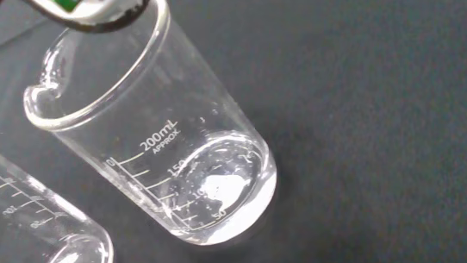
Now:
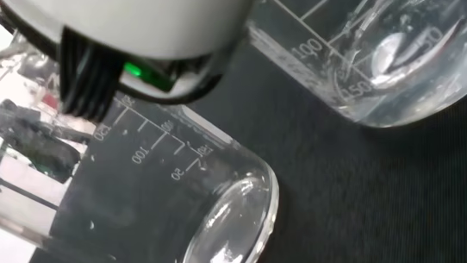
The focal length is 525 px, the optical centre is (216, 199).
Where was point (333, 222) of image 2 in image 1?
out of view
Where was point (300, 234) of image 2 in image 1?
out of view
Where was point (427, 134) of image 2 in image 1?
[201, 251]
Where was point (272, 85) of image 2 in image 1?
hidden
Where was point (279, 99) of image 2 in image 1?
hidden
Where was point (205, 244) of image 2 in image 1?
out of view
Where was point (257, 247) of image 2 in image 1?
out of view
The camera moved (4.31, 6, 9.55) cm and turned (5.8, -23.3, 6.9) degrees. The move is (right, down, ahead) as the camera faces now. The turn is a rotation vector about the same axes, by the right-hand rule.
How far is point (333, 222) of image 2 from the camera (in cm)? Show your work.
Same point in image 1: out of view, so can't triangulate
Estimated depth ≈ 14.5 cm
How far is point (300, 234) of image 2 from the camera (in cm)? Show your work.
Same point in image 1: out of view, so can't triangulate
Estimated depth ≈ 15.5 cm
